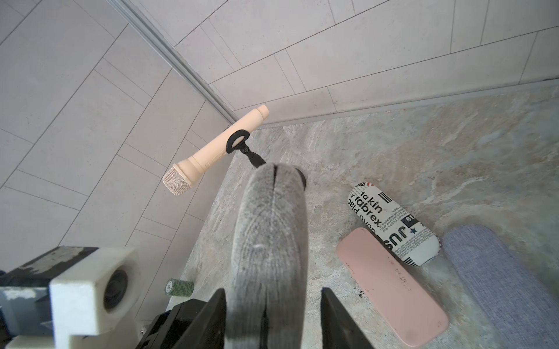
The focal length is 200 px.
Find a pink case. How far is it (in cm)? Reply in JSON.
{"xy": [416, 318], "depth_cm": 26.8}
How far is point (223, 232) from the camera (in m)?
0.617
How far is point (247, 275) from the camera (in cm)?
7.9
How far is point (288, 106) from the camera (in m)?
0.604
